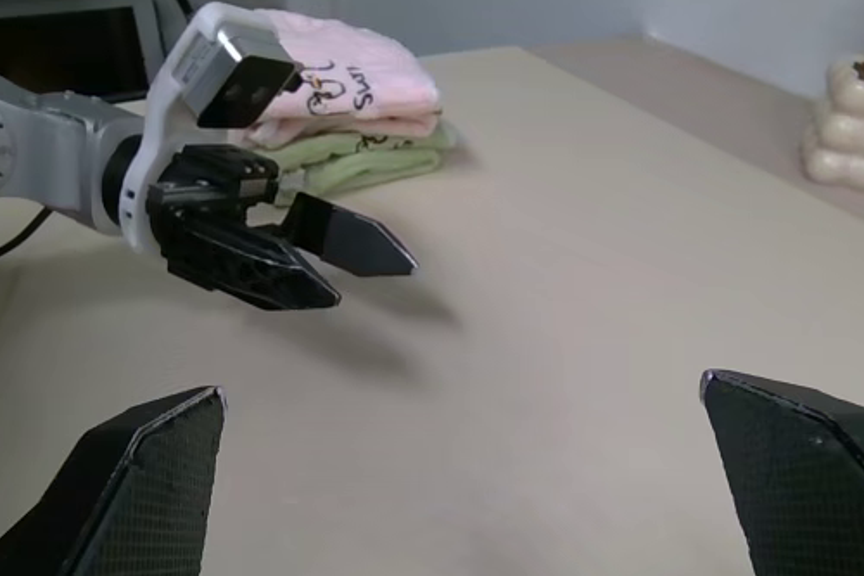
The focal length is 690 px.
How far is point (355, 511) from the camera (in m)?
0.28
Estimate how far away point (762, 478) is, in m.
0.09
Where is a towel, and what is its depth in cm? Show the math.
Location: (325, 165)
Endpoints: (355, 133), (367, 186)
Size in the image = √((367 - 355)² + (186 - 133)²) = 54 px
True size ≈ 3.9 cm
Distance from the camera = focal length × true size / size in the image = 690 × 3.9 / 54 = 49.8 cm
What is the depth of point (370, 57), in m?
0.50
